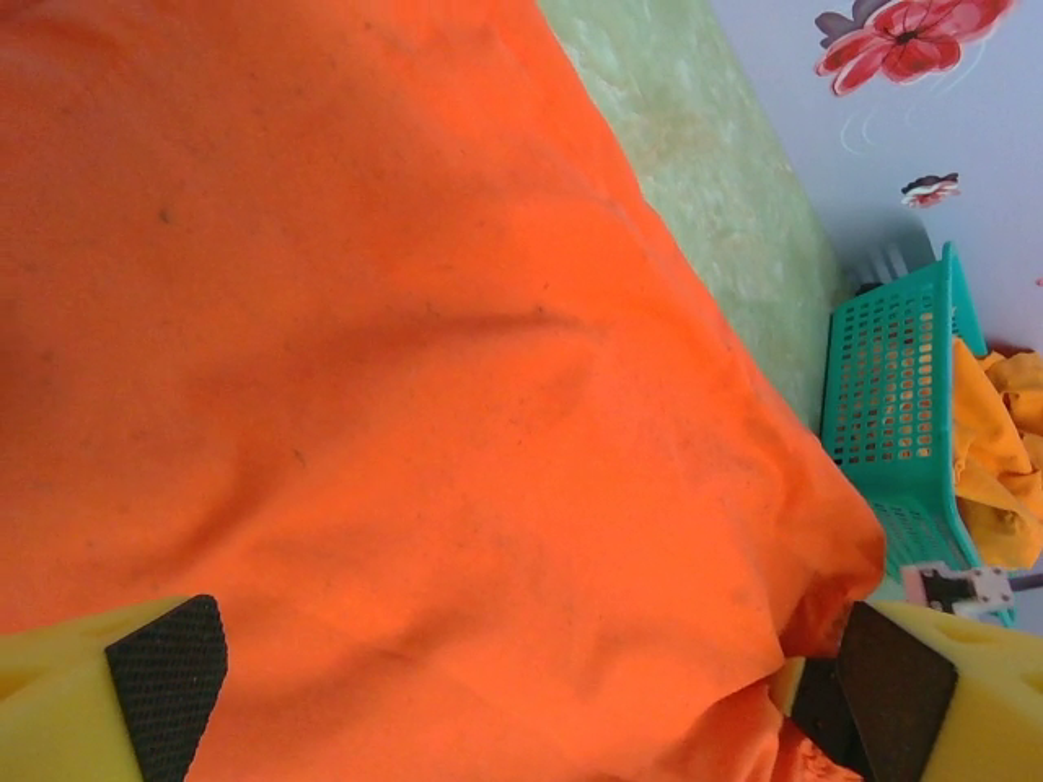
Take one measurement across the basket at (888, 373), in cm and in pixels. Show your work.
Physical size: about 26.0 cm
Edges: (900, 566), (905, 277)
Size in the image = sqrt((905 - 900)^2 + (566 - 277)^2) = 289 px
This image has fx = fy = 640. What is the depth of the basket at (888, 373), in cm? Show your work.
Depth = focal length * physical size / size in the image = 640 * 26.0 / 289 = 57.6 cm
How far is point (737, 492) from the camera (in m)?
0.359
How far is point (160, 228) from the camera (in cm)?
18.0
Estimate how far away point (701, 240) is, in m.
0.426
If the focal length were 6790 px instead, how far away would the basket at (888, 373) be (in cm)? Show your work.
Depth = focal length * physical size / size in the image = 6790 * 26.0 / 289 = 610.9 cm
